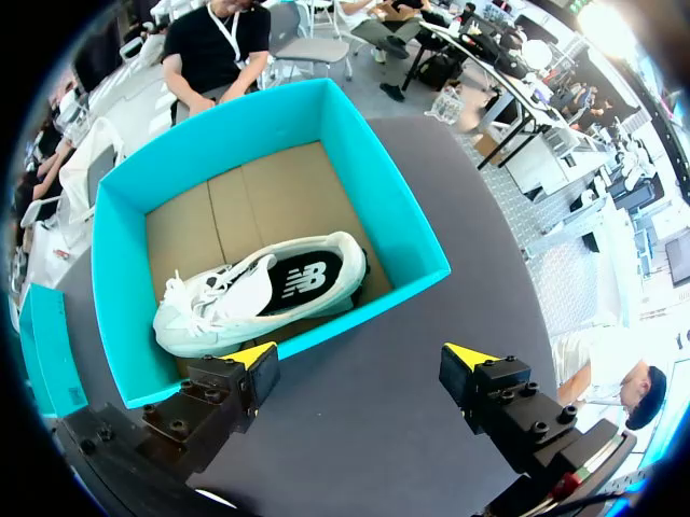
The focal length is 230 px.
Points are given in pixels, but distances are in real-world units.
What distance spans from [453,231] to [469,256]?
55 millimetres

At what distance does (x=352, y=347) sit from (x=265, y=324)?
151 mm

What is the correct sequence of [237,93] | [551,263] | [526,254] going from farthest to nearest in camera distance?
1. [551,263]
2. [526,254]
3. [237,93]

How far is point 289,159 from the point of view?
0.337 metres

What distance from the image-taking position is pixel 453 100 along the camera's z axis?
136.2cm

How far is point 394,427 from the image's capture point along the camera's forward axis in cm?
28.1

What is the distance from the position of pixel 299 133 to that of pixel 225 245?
212 millimetres

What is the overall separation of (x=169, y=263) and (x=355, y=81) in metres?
2.083

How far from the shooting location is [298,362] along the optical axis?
279 mm

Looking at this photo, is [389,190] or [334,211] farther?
[334,211]

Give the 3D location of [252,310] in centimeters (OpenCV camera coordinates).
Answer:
(-9.6, 4.1, 18.3)

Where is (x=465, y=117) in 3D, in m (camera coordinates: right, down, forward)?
(1.007, -1.424, 1.686)

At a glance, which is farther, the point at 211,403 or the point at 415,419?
the point at 415,419

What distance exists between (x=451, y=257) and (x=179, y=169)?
1.525ft

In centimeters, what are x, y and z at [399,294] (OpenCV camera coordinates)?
(3.2, 2.4, 18.5)

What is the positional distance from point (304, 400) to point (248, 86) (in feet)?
3.200

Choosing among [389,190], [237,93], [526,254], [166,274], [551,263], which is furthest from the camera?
[551,263]

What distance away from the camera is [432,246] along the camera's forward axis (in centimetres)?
20.4

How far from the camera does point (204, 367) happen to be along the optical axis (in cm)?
6.2

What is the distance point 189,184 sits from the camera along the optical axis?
27.9 cm

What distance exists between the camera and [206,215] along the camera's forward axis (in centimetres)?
28.9

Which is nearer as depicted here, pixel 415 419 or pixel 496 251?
pixel 415 419

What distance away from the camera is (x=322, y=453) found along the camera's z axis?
0.820 feet
